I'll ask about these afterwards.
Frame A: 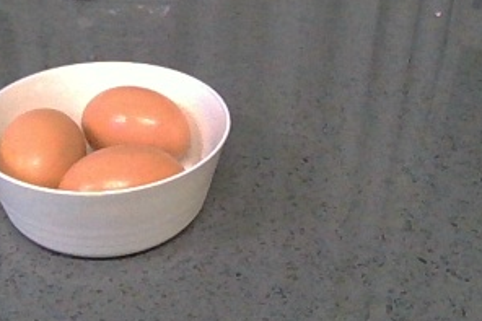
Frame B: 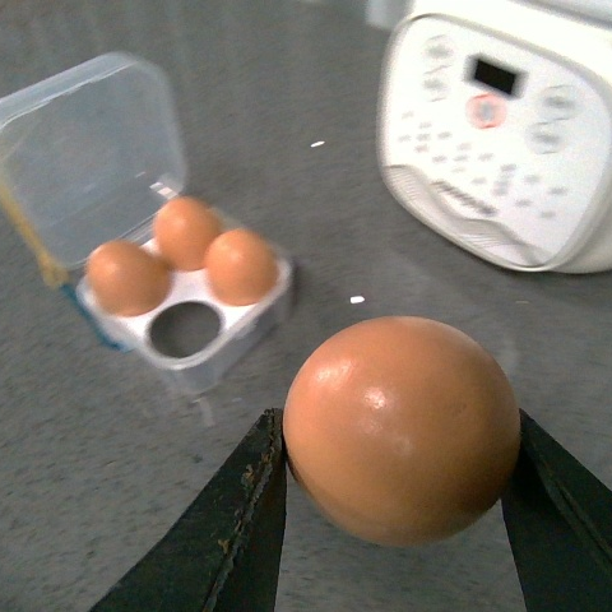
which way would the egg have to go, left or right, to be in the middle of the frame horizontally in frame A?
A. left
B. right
B.
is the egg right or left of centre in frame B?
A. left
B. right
B.
